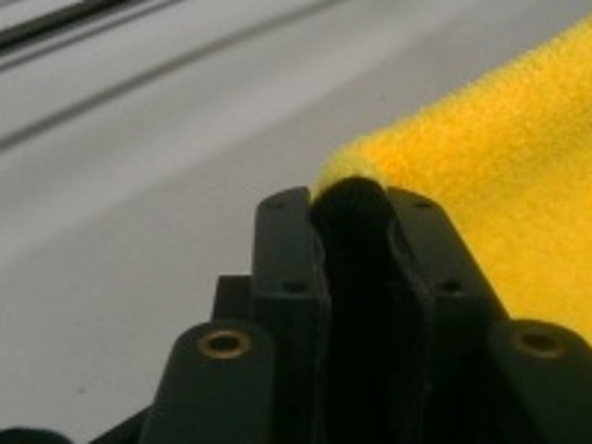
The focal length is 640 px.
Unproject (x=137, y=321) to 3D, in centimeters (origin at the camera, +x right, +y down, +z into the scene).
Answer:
(-3.2, 2.0, 12.8)

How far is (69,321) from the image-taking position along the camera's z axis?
12.5 centimetres

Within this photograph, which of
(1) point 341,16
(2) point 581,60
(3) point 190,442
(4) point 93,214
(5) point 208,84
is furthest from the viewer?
(1) point 341,16

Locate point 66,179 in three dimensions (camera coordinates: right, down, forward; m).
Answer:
(-0.051, -0.009, 0.139)

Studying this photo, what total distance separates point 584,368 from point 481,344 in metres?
0.011

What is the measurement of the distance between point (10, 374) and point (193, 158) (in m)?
0.062

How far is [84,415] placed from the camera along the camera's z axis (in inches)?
4.61

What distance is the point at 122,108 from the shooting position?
0.500 feet

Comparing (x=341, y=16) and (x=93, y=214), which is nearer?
(x=93, y=214)

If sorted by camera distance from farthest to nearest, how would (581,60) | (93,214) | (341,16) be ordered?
1. (341,16)
2. (93,214)
3. (581,60)

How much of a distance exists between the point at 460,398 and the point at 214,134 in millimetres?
100

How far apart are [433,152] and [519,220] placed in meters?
0.032

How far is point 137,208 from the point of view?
14.0cm

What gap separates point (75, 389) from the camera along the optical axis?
119mm

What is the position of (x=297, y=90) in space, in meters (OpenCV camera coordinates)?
(0.000, -0.035, 0.170)

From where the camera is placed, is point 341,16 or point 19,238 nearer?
point 19,238

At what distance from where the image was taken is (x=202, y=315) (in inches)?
5.22

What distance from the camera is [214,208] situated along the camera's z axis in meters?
0.146

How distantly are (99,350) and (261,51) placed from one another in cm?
9.2

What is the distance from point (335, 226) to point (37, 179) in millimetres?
78

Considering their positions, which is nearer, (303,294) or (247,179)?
(303,294)

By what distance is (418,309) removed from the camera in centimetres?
7.3

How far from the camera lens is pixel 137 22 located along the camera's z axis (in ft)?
0.547
